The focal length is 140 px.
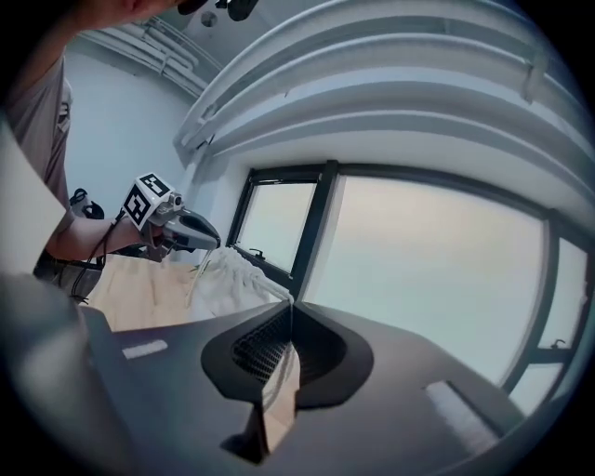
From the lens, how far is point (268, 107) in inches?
29.60

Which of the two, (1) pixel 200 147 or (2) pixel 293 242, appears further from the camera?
(1) pixel 200 147

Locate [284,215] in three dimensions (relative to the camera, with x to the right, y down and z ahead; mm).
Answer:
(-105, -155, 1101)

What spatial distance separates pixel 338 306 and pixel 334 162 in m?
0.93

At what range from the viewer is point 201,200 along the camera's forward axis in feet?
4.61

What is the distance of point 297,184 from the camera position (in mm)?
1066

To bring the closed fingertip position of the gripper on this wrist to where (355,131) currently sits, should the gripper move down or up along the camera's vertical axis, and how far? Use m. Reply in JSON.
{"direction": "up", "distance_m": 0.547}

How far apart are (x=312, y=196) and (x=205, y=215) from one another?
1.04 metres

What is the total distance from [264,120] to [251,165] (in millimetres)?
474

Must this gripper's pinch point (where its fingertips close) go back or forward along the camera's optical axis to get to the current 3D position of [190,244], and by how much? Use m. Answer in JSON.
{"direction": "forward", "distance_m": 0.110}

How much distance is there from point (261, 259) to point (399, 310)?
1.01m

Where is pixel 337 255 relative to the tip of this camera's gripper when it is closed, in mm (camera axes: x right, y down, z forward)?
(262, 76, 751)

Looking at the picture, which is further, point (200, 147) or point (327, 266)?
point (200, 147)

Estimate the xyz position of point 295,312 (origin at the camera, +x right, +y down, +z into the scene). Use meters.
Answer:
(-0.002, 0.059, 0.098)

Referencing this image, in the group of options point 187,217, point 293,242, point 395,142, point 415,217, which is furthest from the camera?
point 293,242

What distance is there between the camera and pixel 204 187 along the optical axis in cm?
144.3

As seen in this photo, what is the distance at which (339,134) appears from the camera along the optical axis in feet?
1.99

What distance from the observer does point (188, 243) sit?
214 millimetres

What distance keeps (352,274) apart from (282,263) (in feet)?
1.68

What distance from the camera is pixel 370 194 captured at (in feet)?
2.61

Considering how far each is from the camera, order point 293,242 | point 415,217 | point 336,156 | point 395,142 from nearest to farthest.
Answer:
point 395,142 → point 415,217 → point 336,156 → point 293,242

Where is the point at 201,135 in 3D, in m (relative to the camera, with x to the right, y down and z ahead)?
(-0.989, -1.026, 1.100)

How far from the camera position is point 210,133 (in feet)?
3.45

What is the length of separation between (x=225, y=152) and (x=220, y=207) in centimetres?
65.2

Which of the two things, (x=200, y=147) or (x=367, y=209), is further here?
(x=200, y=147)

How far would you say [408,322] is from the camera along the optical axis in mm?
568

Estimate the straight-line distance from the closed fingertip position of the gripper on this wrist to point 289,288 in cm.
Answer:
86.9
